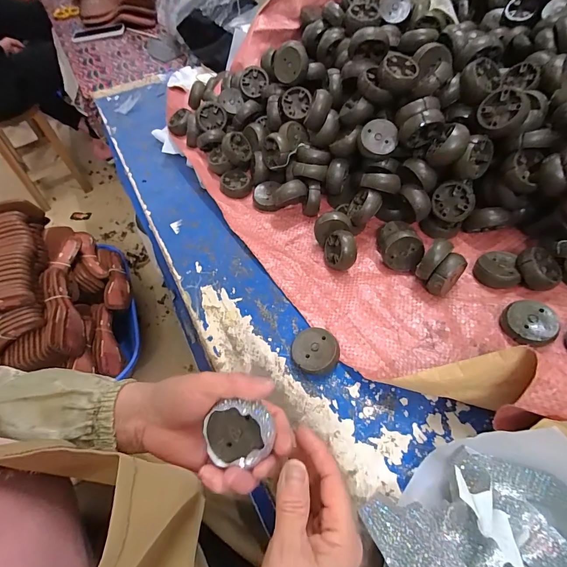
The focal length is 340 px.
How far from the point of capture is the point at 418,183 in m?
0.45

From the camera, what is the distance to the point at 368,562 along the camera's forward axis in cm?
27.8

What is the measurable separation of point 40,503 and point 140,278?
122.5cm

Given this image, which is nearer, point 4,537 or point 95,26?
point 4,537

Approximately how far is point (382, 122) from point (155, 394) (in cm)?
41.6

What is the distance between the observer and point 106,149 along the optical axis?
1.63 meters

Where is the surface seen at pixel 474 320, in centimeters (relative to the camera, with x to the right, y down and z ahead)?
(22.1, 4.3, 40.1)

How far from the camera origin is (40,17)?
1.35 meters

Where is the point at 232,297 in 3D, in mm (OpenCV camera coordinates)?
(-67, 18, 449)

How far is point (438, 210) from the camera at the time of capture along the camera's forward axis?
0.46 meters

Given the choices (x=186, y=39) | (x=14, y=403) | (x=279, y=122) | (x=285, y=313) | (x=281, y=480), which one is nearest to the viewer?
(x=281, y=480)

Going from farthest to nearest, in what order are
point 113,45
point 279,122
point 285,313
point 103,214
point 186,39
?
point 103,214
point 113,45
point 186,39
point 279,122
point 285,313

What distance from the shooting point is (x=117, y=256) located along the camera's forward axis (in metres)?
1.15

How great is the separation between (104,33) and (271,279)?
1.13 meters

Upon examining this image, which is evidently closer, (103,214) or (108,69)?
(108,69)

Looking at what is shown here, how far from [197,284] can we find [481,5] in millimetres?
745

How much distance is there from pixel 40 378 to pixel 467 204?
20.01 inches

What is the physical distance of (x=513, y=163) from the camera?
0.41 m

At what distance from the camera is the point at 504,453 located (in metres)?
0.28

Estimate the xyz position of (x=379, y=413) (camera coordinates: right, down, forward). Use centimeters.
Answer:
(9.7, 13.1, 35.0)

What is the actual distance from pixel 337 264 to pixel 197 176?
12.12 inches

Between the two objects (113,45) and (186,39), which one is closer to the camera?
(186,39)

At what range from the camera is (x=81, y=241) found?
1023 millimetres
